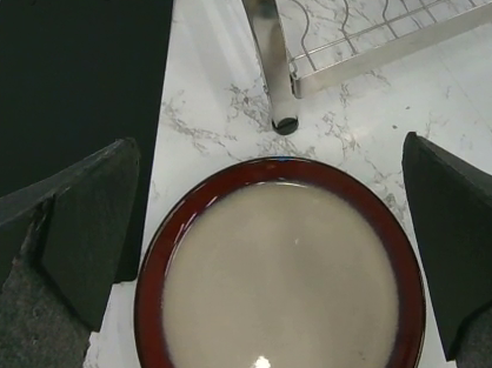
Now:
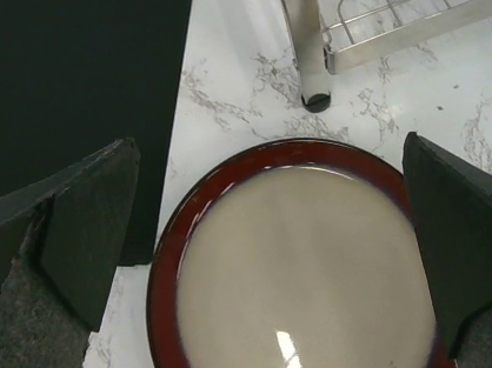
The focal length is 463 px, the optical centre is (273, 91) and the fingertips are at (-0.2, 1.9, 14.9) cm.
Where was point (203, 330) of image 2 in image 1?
[187, 336]
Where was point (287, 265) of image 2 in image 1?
[265, 271]
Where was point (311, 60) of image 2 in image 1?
[280, 86]
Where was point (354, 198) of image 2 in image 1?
[323, 209]
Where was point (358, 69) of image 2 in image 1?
[321, 94]
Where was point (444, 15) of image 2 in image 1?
[394, 44]
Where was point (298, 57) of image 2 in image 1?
[268, 83]
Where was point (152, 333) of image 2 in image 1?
[139, 340]
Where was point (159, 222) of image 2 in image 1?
[143, 241]
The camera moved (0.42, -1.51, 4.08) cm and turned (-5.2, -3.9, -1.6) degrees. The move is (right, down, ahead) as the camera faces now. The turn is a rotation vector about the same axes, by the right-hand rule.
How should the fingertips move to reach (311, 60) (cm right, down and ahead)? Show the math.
Match in image 1: (280, 86)
Lens distortion: small
Without the rotation = (280, 86) rotated by (5.2, 3.9, 1.6) degrees = (312, 44)
Disparity in y = 44 − 60 = -16 px
Pixels from centre = 44 − 91 = -47 px
Depth = (focal length × move down − pixels from centre × move ahead) ÷ disparity = (463 × (-1.51) − (-47) × 4.08) ÷ (-16) = (-699.13 − (-191.76)) ÷ (-16) = -507.37 ÷ (-16) = 31.7 cm
Right of the camera = (x − centre x) × depth ÷ focal length = (311 − 273) × 31.7 ÷ 463 = 2.6 cm
Down from the camera = (y − centre y) × depth ÷ focal length = (60 − 91) × 31.7 ÷ 463 = -2.1 cm
From the fingertips = (right, down, depth) − fingertips = (2.6, -2.1, 31.7) − (-0.2, 1.9, 14.9) = (2.8, -4.0, 16.8) cm
Between the fingers? no
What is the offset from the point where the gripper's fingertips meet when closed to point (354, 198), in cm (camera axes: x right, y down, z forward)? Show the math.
Match in image 1: (323, 209)
Lens distortion: small
Without the rotation = (323, 209) rotated by (5.2, 3.9, 1.6) degrees = (351, 168)
Disparity in y = 168 − 198 = -30 px
Pixels from centre = 168 − 91 = 77 px
Depth = (focal length × move down − pixels from centre × move ahead) ÷ disparity = (463 × (-1.51) − 77 × 4.08) ÷ (-30) = (-699.13 − 314.16) ÷ (-30) = -1013.29 ÷ (-30) = 33.8 cm
Right of the camera = (x − centre x) × depth ÷ focal length = (354 − 273) × 33.8 ÷ 463 = 5.9 cm
Down from the camera = (y − centre y) × depth ÷ focal length = (198 − 91) × 33.8 ÷ 463 = 7.8 cm
From the fingertips = (right, down, depth) − fingertips = (5.9, 7.8, 33.8) − (-0.2, 1.9, 14.9) = (6.1, 5.9, 18.9) cm
Between the fingers? no
